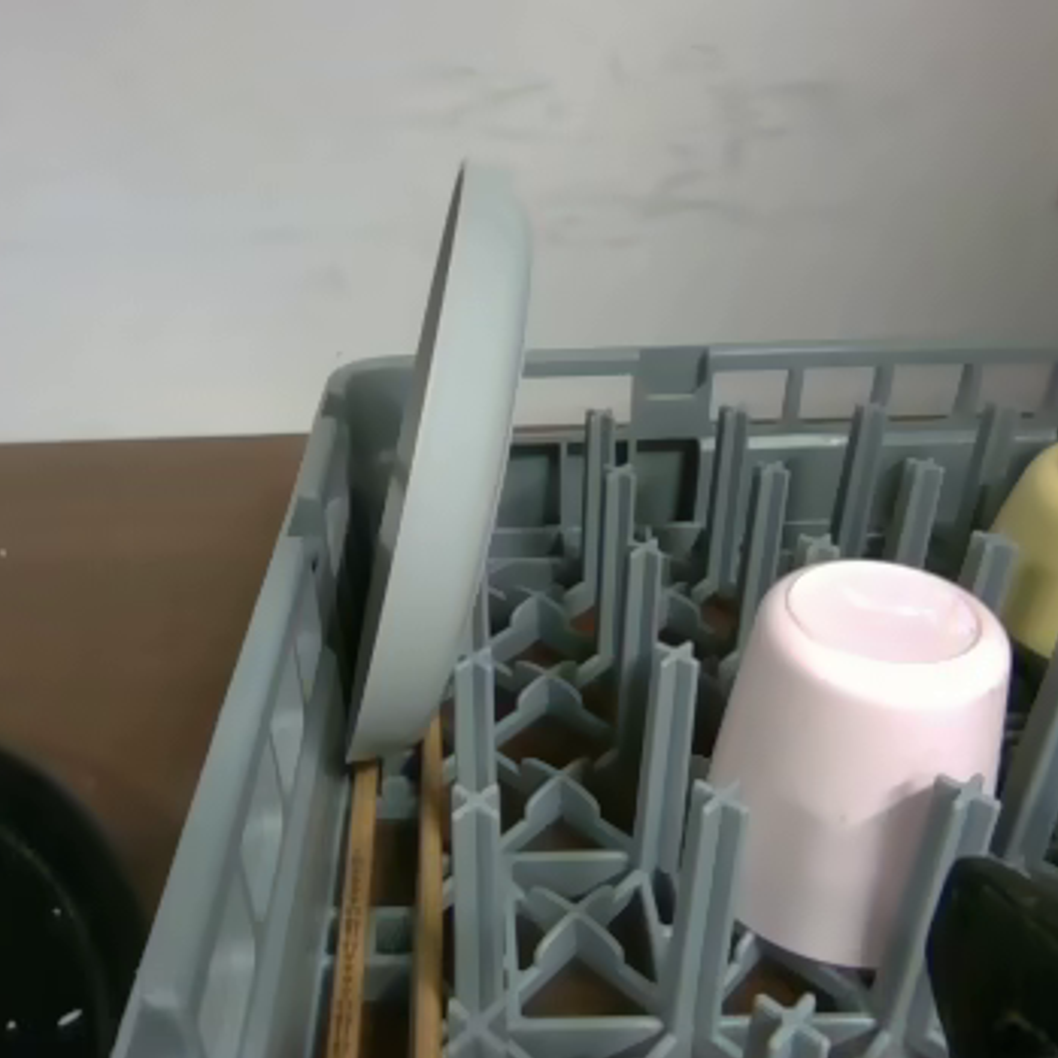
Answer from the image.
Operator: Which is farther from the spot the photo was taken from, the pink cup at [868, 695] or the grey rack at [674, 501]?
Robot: the grey rack
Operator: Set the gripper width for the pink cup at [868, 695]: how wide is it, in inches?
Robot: 1.9 in
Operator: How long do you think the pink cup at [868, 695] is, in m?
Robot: 0.100 m
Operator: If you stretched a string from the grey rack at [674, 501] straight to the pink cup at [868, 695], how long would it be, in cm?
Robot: 25.6 cm
